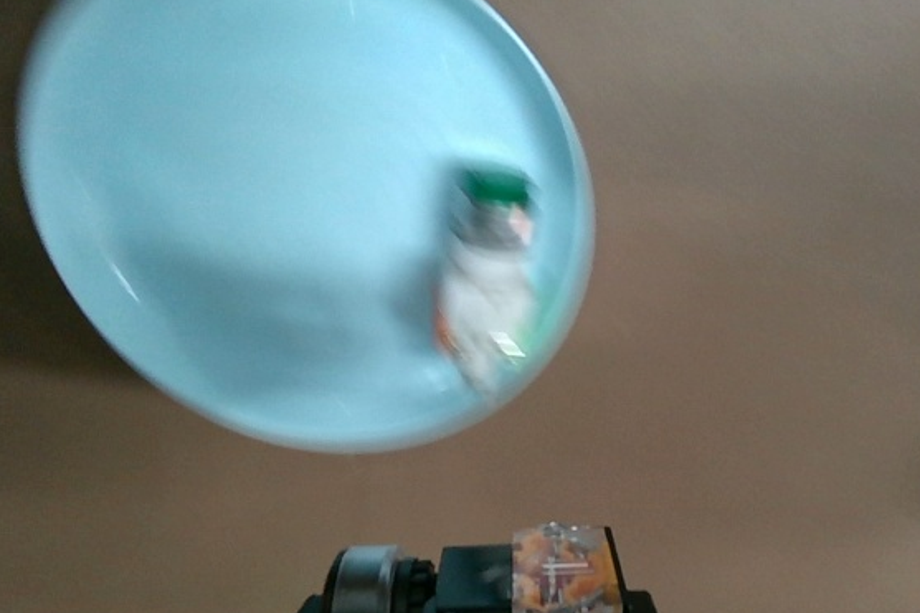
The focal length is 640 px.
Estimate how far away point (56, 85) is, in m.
0.193
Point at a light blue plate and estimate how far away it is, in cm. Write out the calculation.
Location: (245, 142)
Edges: (33, 212), (590, 212)
Span in the image = 590 − 33 = 557 px
True span ≈ 18.6 cm
Depth = focal length × true span ÷ span in the image = 640 × 18.6 ÷ 557 = 21.4 cm
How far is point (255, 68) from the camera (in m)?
0.205
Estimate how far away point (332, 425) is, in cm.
27.5
